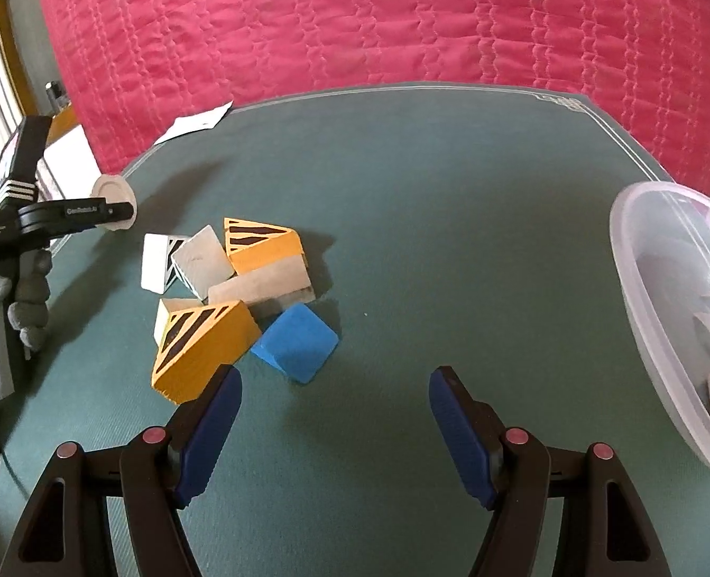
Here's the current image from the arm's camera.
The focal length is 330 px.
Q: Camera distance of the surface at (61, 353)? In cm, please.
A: That's 17.9cm.
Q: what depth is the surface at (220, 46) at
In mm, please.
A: I'd estimate 455mm.
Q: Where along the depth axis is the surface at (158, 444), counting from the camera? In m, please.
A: Maybe 0.063m.
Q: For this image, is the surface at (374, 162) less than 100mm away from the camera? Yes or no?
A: No
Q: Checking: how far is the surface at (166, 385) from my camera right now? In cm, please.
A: Somewhere near 12.6cm.
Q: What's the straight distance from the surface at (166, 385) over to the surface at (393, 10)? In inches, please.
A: Around 22.9in.
